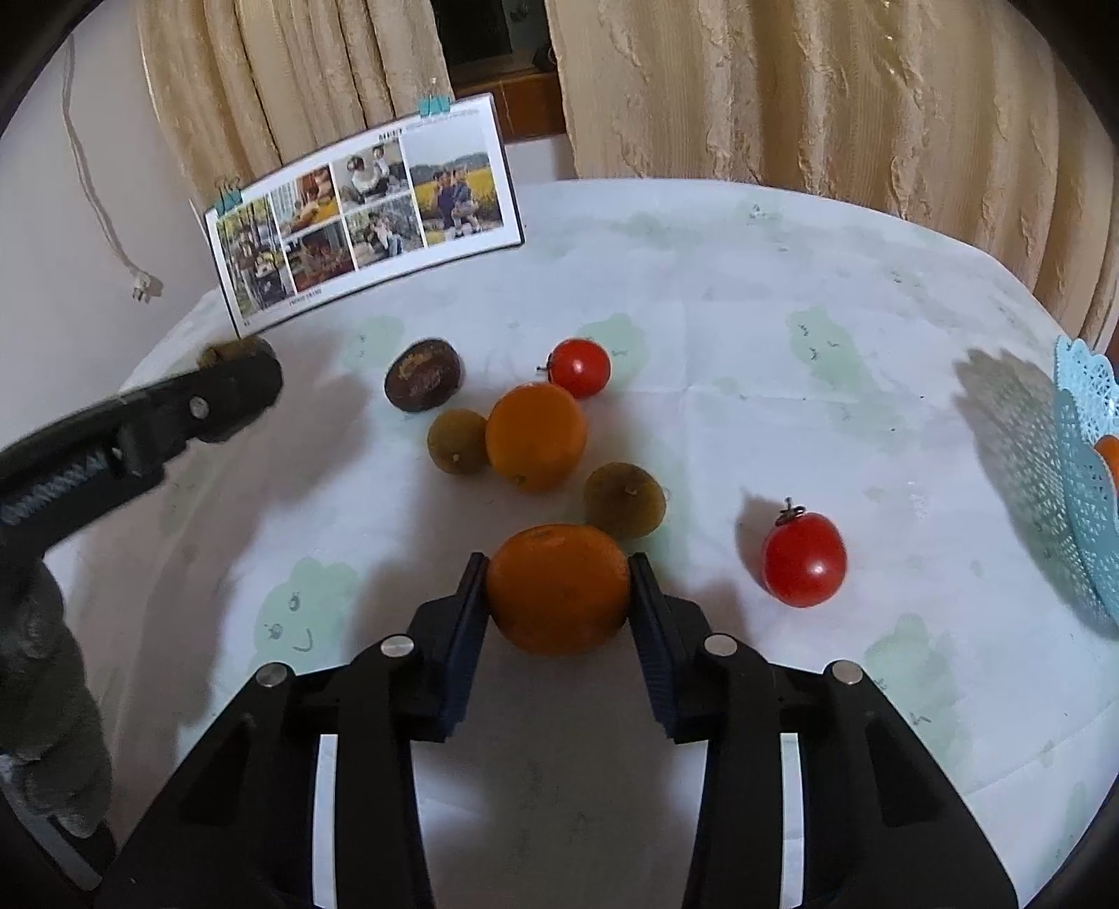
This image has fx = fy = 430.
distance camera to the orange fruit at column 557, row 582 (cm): 10.1
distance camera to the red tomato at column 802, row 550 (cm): 10.6
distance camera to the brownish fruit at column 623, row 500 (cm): 13.0
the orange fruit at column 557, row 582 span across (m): 0.036
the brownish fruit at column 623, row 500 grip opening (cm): 2.6
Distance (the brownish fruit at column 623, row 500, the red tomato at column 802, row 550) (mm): 57
